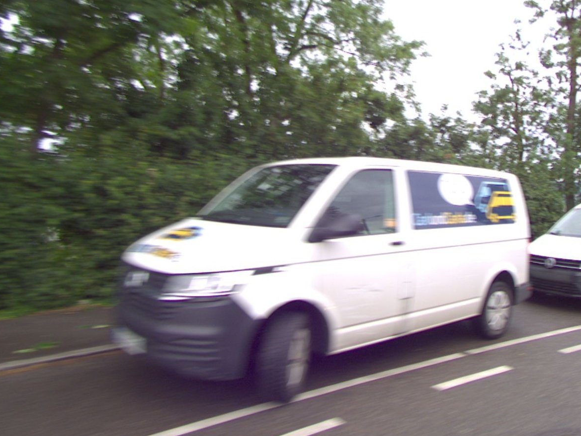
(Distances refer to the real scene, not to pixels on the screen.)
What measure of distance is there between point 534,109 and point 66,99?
52.5ft

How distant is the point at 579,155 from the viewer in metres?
15.3

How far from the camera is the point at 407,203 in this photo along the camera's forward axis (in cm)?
459

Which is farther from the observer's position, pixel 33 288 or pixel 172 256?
pixel 33 288

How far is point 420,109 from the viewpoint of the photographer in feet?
39.9

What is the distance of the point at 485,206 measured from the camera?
5.34 meters

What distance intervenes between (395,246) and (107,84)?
5.24m

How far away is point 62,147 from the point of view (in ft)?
24.6

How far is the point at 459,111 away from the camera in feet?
38.0

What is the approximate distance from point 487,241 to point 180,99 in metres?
5.19

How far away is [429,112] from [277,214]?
9.22m

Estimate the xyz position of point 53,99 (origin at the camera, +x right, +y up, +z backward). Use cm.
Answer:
(-339, 166, -759)

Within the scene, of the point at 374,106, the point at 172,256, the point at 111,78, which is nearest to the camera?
the point at 172,256

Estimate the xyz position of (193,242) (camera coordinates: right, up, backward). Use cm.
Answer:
(-72, -18, -384)

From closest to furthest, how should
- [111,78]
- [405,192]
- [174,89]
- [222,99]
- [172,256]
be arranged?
1. [172,256]
2. [405,192]
3. [111,78]
4. [174,89]
5. [222,99]

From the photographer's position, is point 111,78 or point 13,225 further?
point 111,78

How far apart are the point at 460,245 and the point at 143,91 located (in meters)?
6.01

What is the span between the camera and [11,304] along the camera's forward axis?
6526 mm

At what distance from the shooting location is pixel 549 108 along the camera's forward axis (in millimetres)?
16264

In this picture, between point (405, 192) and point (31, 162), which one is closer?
point (405, 192)

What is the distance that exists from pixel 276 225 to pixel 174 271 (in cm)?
81

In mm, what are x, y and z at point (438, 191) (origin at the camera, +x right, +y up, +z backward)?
(1531, 262, -4886)

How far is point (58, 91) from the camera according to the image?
7.62m
